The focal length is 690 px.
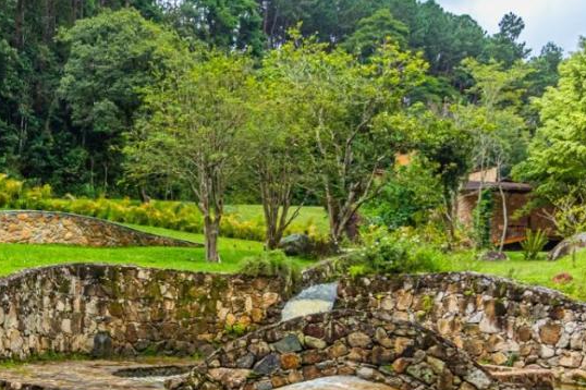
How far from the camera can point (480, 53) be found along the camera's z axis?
71322 mm

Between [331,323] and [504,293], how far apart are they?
19.7 feet

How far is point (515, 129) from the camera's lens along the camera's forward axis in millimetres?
41022

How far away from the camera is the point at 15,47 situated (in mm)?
41390

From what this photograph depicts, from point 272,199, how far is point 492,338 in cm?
1064

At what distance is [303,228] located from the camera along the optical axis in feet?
107

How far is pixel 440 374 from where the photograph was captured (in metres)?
8.30

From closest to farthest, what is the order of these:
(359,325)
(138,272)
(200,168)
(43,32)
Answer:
(359,325), (138,272), (200,168), (43,32)

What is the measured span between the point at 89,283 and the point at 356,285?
6071 millimetres

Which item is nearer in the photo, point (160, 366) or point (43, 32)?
point (160, 366)

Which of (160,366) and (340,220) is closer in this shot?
(160,366)

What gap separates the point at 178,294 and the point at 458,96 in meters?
43.5

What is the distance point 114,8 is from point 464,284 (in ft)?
130

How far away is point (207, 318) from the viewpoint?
14868 millimetres

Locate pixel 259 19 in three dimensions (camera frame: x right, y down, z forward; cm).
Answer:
(-297, -1358, 5732)

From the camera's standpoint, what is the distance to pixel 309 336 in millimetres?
8404

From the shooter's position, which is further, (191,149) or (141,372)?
(191,149)

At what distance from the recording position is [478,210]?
24.6 m

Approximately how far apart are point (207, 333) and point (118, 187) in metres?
25.9

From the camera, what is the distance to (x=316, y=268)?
55.5ft

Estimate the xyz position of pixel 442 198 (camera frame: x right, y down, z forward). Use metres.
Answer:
(4.84, 0.25, 24.86)

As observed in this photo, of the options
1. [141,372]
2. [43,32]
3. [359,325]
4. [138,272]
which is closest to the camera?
[359,325]

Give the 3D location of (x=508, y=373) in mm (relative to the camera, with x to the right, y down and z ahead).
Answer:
(3177, 2729, 10995)
